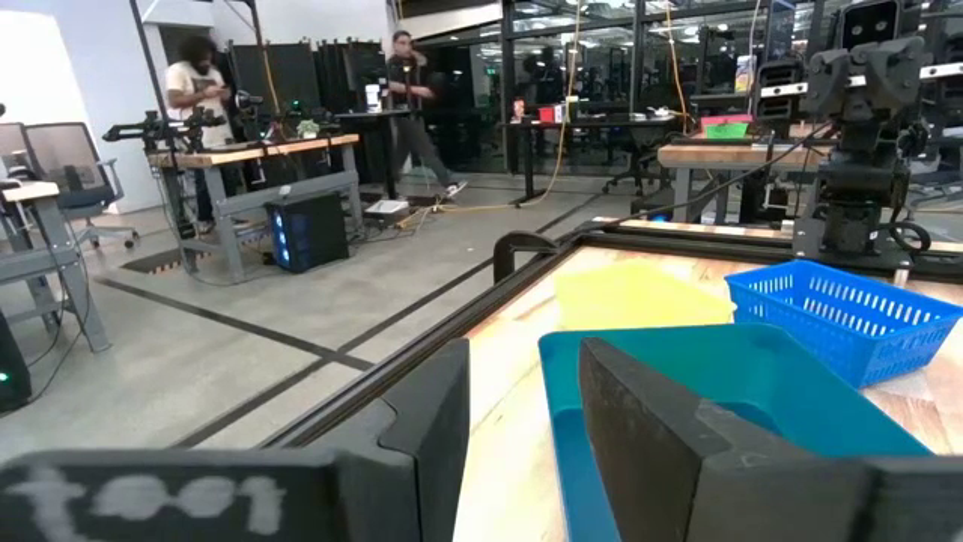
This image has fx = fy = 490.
<question>how far forward along the tool axis is the blue basket seen at (900, 333) relative to the finger tips
Use inches. Round it.</question>
<answer>9 in.</answer>
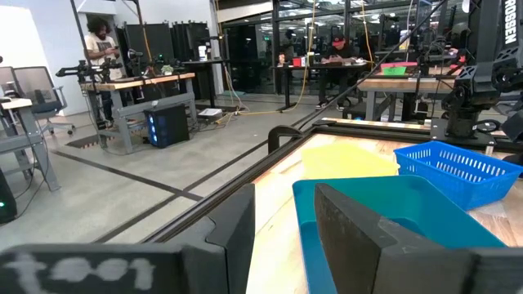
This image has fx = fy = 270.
<question>how far forward along the tool axis is the blue basket seen at (480, 184) relative to the finger tips
Use inches. Round it.</question>
<answer>9 in.</answer>
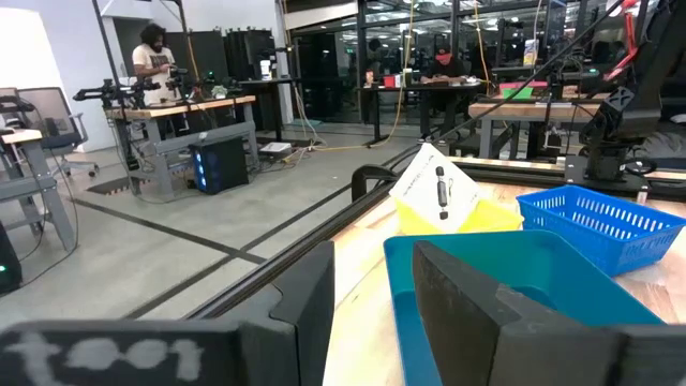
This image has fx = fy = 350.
<question>how far forward along the tool axis is the yellow box seen at (491, 219) relative to the finger tips
Use inches. Round it.</question>
<answer>14 in.</answer>
